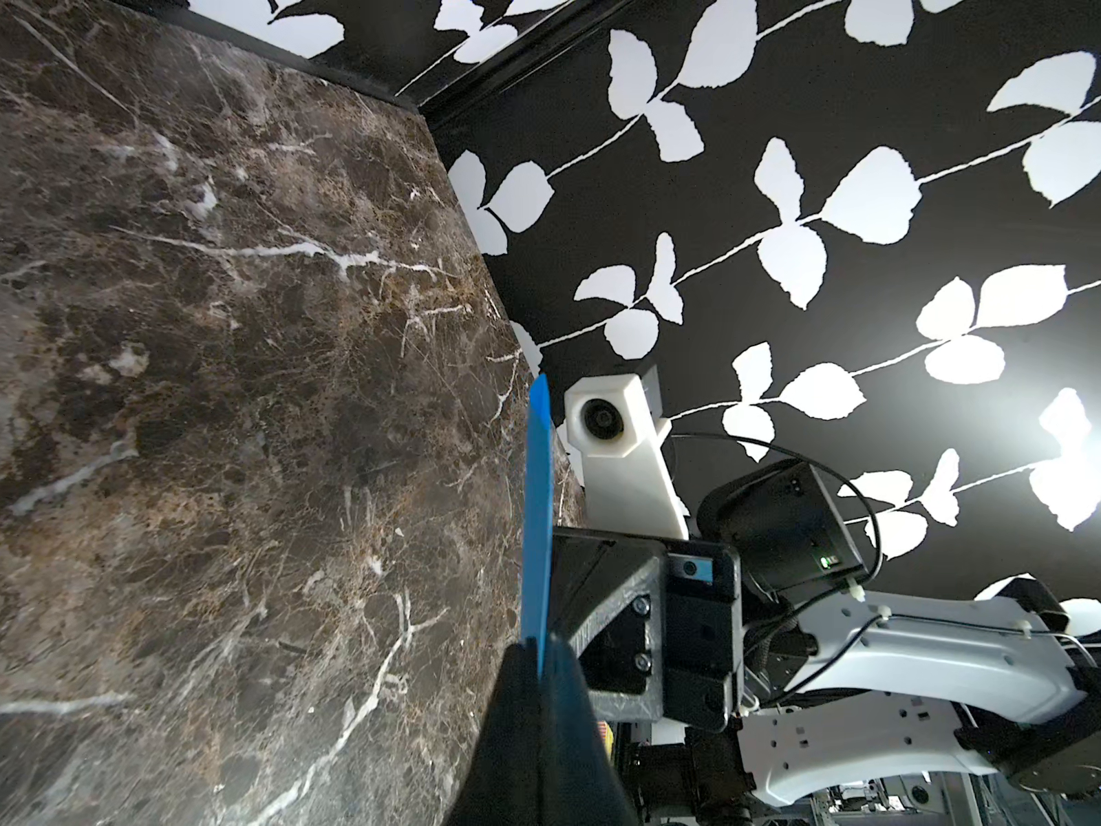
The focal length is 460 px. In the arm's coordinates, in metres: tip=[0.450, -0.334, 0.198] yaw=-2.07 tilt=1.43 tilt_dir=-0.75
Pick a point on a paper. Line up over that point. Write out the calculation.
Paper: pixel (537, 516)
Where the gripper would land: (92, 760)
Offset right in the picture ~ -0.018 m (measured parallel to the ground, though from here the point appears right of the landing spot)
Offset up in the picture ~ 0.020 m
Picture right, in the arm's axes = (cos(yaw), sin(yaw)) = (cos(-2.07), sin(-2.07)) = (-0.479, -0.878)
Picture up, in the arm's axes = (-sin(yaw), cos(yaw)) = (0.878, -0.479)
Move = offset right * picture right + offset up * picture up = -0.018 * (-0.479, -0.878) + 0.020 * (0.878, -0.479) = (0.026, 0.006) m
Target = tip + move = (0.450, -0.334) + (0.026, 0.006) = (0.476, -0.328) m
Length of the move = sqrt(0.026**2 + 0.006**2) = 0.027 m
Lined up before the move (within 0.02 m)? 0.027 >= 0.02, so no
